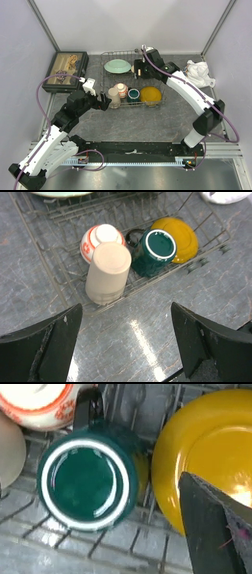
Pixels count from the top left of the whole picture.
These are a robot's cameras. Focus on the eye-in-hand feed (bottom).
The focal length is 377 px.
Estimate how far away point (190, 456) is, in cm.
33.6
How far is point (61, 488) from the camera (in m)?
0.29
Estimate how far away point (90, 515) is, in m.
0.29
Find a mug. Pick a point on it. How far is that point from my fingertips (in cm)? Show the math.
Where the fingertips would meet: at (89, 482), depth: about 14.9 cm
Mug: at (88, 476), depth: about 29.0 cm
Ahead = object depth - fingertip depth = 29.0 - 14.9 = 14.1 cm
Right of the fingertips: about -0.2 cm
Down from the fingertips: about 1.5 cm
Distance = sqrt(ahead^2 + right^2 + down^2) = sqrt(14.1^2 + (-0.2)^2 + 1.5^2) = 14.2 cm
